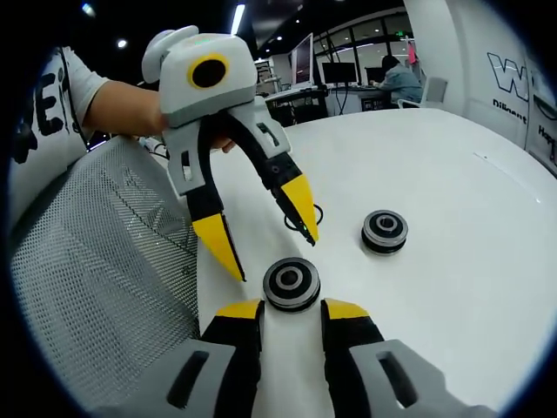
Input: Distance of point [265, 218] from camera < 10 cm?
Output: No
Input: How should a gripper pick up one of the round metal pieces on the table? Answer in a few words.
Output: Grip opposite sides of its rim
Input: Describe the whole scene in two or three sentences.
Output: Two round, grooved metal pieces sit on a white table, with a yellow-tipped gripper at the bottom of the view and another one held by a person on the left. The person wears a white shirt with dark lettering, and a silvery mesh-like surface lies beside the table. In the background is an office with monitors, a seated person and a white wall with lettering.
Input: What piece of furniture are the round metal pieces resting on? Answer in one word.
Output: Table
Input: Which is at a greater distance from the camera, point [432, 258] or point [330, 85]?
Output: Point [330, 85]
